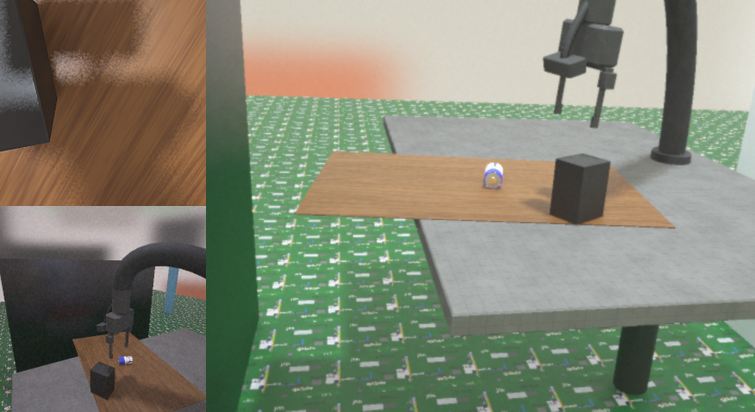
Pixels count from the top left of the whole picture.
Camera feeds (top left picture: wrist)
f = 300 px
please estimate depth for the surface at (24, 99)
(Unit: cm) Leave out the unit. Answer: 12.7
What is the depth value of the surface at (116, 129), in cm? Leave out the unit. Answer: 23.5
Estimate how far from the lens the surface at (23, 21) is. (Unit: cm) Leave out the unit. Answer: 12.3
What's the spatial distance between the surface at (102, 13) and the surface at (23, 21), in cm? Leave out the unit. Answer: 10.0
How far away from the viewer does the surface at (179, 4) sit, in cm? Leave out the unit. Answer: 21.8
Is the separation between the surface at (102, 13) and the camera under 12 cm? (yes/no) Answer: no
